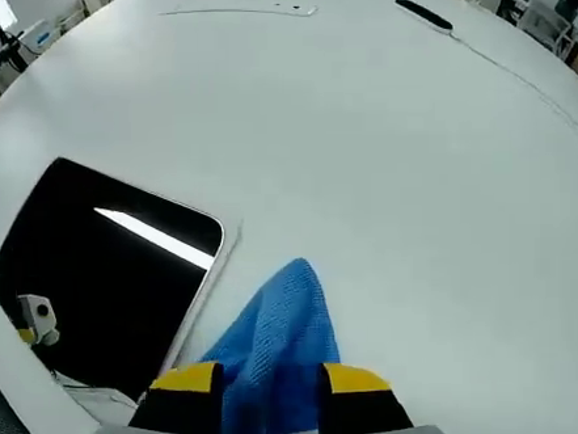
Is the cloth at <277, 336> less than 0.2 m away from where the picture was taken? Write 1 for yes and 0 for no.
1

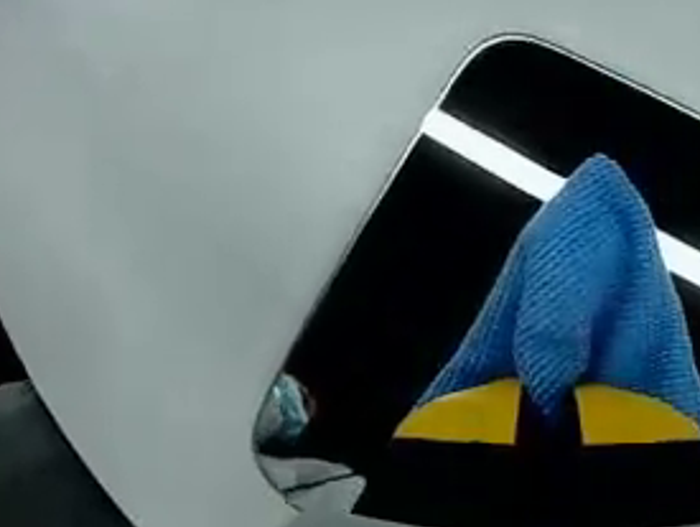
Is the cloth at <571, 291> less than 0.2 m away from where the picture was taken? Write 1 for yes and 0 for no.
1

